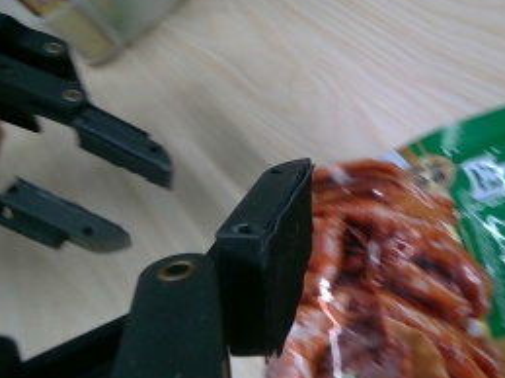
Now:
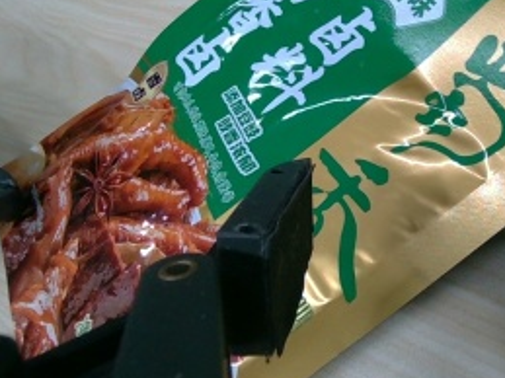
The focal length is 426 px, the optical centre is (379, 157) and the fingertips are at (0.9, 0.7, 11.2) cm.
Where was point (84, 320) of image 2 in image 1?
[348, 375]
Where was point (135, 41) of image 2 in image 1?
[402, 118]
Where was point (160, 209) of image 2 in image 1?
[439, 306]
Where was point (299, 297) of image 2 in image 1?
out of view
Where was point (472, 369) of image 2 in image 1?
out of view
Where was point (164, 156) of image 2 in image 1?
[445, 256]
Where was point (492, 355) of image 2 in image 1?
out of view
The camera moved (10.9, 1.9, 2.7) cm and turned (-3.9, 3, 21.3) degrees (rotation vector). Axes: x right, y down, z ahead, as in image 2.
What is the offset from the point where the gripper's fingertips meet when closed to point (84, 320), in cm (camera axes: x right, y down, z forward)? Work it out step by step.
In image 1: (348, 375)
Lens distortion: small
With the camera's turn undone = (348, 375) rotated by (3.9, -3, -21.3) degrees = (401, 341)
Shift in x = 401 - 84 = 317 px
Pixels from centre = 401 - 379 = 22 px
Depth = (focal length * move right - pixels from centre * move ahead) / shift = (426 * 10.9 - 22 * 2.7) / 317 = (4643.4 - 59.4) / 317 = 4584 / 317 = 14.5 cm
Right of the camera ≈ -10.2 cm
Down from the camera ≈ 5.6 cm
From the fingertips = (right, down, depth) - fingertips = (-10.2, 5.6, 14.5) - (0.9, 0.7, 11.2) = (-11.1, 4.9, 3.3) cm
Is that point where the fingertips would close? no
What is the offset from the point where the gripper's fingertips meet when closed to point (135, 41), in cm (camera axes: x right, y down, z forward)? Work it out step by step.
In image 1: (402, 118)
Lens distortion: small
With the camera's turn undone = (402, 118) rotated by (3.9, -3, -21.3) degrees = (359, 88)
Shift in x = 359 - 135 = 224 px
Pixels from centre = 359 - 379 = -20 px
Depth = (focal length * move right - pixels from centre * move ahead) / shift = (426 * 10.9 - (-20) * 2.7) / 224 = (4643.4 - (-54)) / 224 = 4697.4 / 224 = 21.0 cm
Right of the camera ≈ -12.2 cm
Down from the camera ≈ -5.8 cm
From the fingertips = (right, down, depth) - fingertips = (-12.2, -5.8, 21.0) - (0.9, 0.7, 11.2) = (-13.1, -6.5, 9.8) cm
Is that point where the fingertips would close? no
